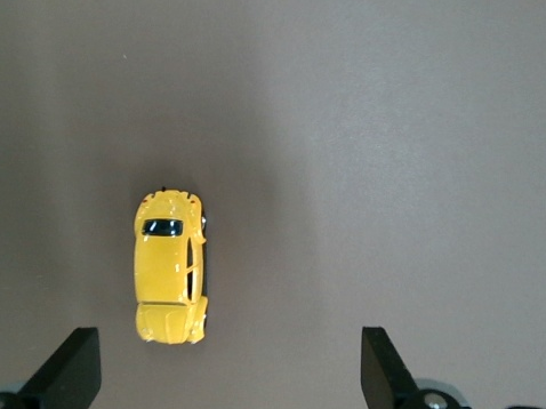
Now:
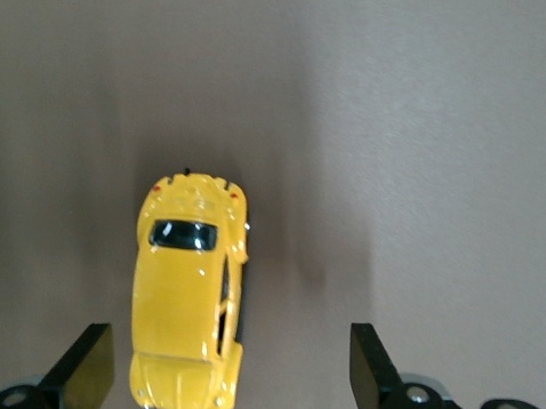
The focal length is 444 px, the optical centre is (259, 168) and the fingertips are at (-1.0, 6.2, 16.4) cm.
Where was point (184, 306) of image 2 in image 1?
[165, 271]
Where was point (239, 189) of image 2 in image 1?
[196, 197]
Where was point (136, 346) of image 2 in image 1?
[139, 300]
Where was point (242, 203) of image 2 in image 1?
[199, 206]
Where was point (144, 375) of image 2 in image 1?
[145, 318]
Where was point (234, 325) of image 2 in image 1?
[199, 281]
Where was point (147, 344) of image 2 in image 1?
[146, 296]
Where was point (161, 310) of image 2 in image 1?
[152, 275]
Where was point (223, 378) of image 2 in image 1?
[194, 317]
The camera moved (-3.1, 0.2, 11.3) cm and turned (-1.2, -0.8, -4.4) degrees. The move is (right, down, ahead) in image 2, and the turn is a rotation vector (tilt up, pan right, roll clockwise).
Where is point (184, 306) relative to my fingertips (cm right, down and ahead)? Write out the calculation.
In image 1: (165, 271)
Lens distortion: small
Without the rotation = (165, 271) rotated by (1.2, 0.8, 4.4) degrees = (165, 254)
Shift in y = 254 − 306 = -52 px
Pixels from centre = 254 − 168 = 86 px
Depth = (focal length × move down − pixels from centre × move ahead) ÷ shift = (444 × 0.2 − 86 × 11.3) ÷ (-52) = (88.8 − 971.8) ÷ (-52) = -883 ÷ (-52) = 17.0 cm
Right of the camera = (x − centre x) × depth ÷ focal length = (184 − 259) × 17.0 ÷ 444 = -2.9 cm
Down from the camera = (y − centre y) × depth ÷ focal length = (306 − 168) × 17.0 ÷ 444 = 5.3 cm
Offset = (right, down, depth) − fingertips = (-2.9, 5.3, 17.0) − (-1.0, 6.2, 16.4) = (-1.9, -0.9, 0.6) cm
Between the fingers? maybe
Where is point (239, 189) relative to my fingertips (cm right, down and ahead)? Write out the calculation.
In image 1: (196, 197)
Lens distortion: small
Without the rotation = (196, 197) rotated by (1.2, 0.8, 4.4) degrees = (201, 183)
Shift in x = 201 − 239 = -38 px
Pixels from centre = 201 − 259 = -58 px
Depth = (focal length × move right − pixels from centre × move ahead) ÷ shift = (444 × (-3.1) − (-58) × 11.3) ÷ (-38) = (-1376.4 − (-655.4)) ÷ (-38) = -721 ÷ (-38) = 19.0 cm
Right of the camera = (x − centre x) × depth ÷ focal length = (239 − 259) × 19.0 ÷ 444 = -0.9 cm
Down from the camera = (y − centre y) × depth ÷ focal length = (189 − 168) × 19.0 ÷ 444 = 0.9 cm
Offset = (right, down, depth) − fingertips = (-0.9, 0.9, 19.0) − (-1.0, 6.2, 16.4) = (0.1, -5.3, 2.6) cm
Between the fingers? no
